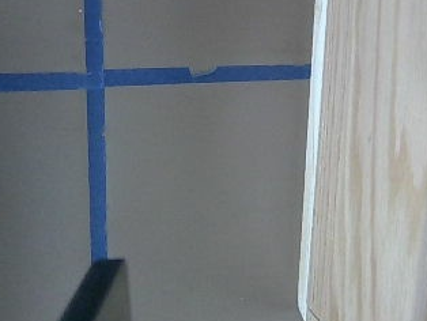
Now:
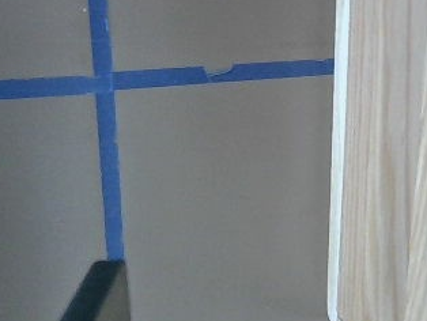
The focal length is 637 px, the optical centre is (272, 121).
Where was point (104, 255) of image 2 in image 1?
[88, 243]
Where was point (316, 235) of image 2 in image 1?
[288, 231]
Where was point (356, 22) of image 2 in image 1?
[332, 31]
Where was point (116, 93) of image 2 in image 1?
[106, 89]
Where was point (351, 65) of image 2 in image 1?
[326, 70]
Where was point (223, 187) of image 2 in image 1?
[203, 181]
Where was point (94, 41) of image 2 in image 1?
[87, 40]
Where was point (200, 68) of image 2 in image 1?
[186, 69]
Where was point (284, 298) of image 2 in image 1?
[257, 290]
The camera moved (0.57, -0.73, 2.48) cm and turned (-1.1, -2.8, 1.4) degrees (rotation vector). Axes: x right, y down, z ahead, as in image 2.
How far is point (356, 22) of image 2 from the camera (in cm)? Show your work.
In image 1: (332, 31)
Lens distortion: small
Without the rotation = (332, 31) rotated by (1.1, 2.8, -1.4) degrees = (361, 16)
Disparity in y = 16 − 22 = -6 px, too small to triangulate
Depth ≈ 33.9 cm
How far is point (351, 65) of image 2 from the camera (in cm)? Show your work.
In image 1: (326, 70)
Lens distortion: small
Without the rotation = (326, 70) rotated by (1.1, 2.8, -1.4) degrees = (356, 56)
Disparity in y = 56 − 65 = -9 px, too small to triangulate
Depth ≈ 35.0 cm
